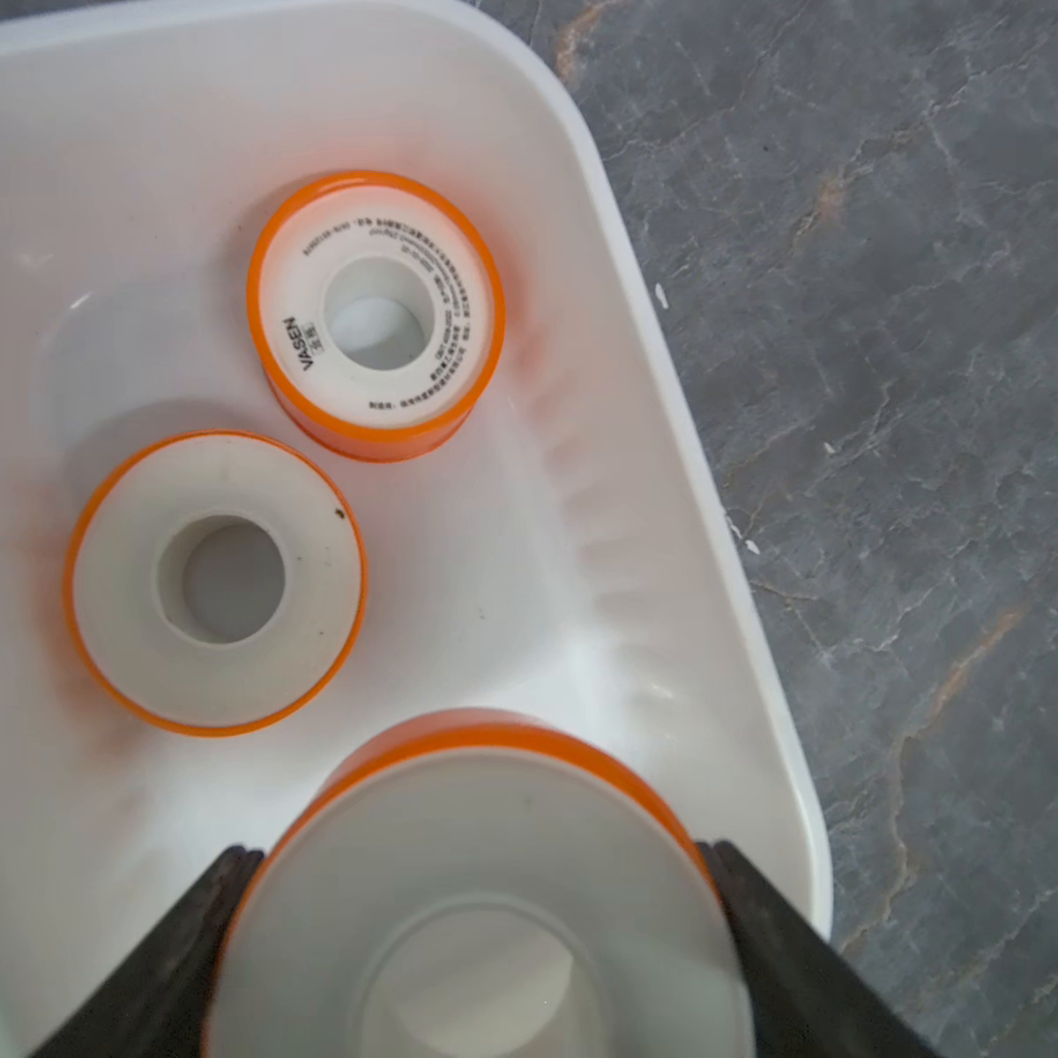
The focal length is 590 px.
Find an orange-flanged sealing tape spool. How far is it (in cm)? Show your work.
Pixel: (376, 288)
Edge pixels: (260, 356), (498, 271)
Span in pixels = √((498 - 260)² + (356 - 271)²) = 253 px
Physical span ≈ 6.9 cm
Distance = focal length · physical span / span in pixels = 590 · 6.9 / 253 = 16.1 cm
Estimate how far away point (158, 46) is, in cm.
12.3
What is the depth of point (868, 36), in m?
0.24
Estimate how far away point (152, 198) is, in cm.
14.9
